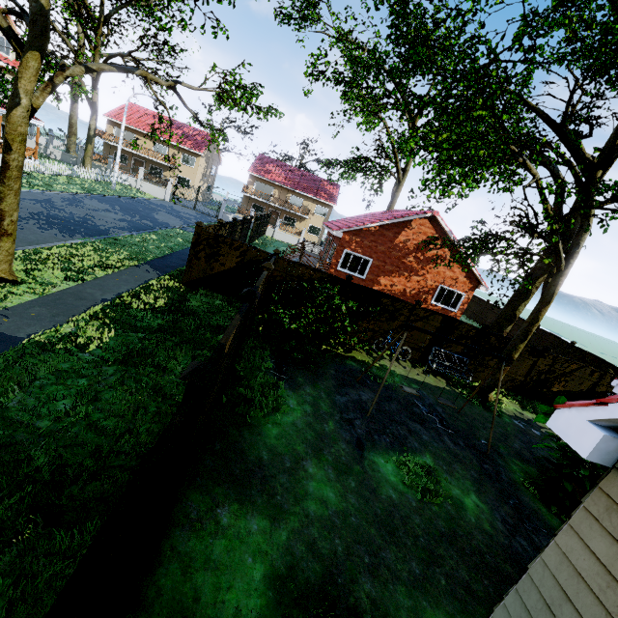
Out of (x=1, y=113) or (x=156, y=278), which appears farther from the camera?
(x=1, y=113)

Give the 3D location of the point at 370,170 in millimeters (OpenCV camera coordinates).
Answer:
(8285, -18722, 41750)

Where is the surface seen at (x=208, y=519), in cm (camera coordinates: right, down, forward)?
(-135, 282, 414)

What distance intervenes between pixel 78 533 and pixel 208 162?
52.4 m

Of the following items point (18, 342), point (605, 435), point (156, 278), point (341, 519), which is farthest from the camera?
point (156, 278)

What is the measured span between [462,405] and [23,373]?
12.0m

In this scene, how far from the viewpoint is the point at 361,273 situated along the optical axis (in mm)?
20734

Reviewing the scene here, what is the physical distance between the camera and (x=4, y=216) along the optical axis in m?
7.58

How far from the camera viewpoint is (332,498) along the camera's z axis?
518 cm

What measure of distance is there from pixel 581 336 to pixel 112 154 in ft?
332

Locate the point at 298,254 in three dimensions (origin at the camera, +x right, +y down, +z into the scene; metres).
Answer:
(-0.85, -4.60, 26.03)

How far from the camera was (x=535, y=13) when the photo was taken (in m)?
5.45

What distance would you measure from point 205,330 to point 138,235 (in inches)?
460

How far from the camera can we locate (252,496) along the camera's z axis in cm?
469

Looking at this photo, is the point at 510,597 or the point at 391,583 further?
the point at 391,583

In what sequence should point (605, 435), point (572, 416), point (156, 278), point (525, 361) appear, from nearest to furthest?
point (605, 435) < point (572, 416) < point (156, 278) < point (525, 361)

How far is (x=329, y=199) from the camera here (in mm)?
45969

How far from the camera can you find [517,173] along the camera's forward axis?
33.6 feet

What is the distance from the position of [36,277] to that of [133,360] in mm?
5018

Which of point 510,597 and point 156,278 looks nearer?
point 510,597

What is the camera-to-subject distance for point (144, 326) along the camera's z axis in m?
8.36

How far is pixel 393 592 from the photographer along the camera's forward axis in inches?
165

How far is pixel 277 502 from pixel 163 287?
9061 mm
